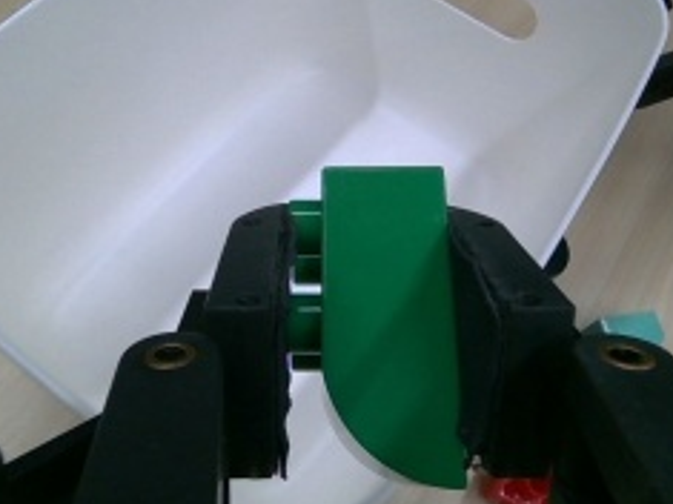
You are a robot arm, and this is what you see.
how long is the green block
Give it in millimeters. 50 mm
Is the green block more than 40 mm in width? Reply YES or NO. NO
